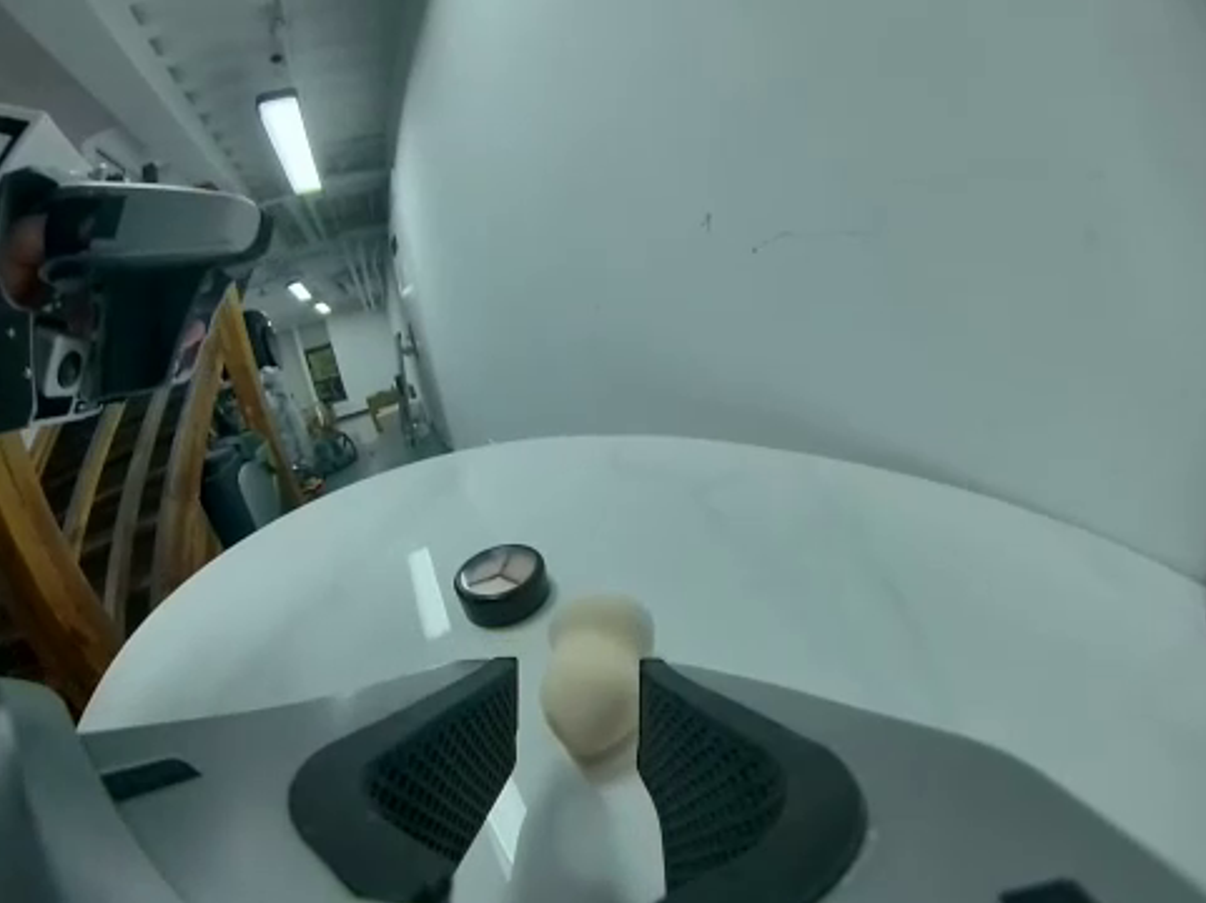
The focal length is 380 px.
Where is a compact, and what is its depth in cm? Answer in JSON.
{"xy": [500, 580], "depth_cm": 18.1}
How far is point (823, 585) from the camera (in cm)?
16.2
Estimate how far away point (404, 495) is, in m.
0.366
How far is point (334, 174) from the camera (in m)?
2.183
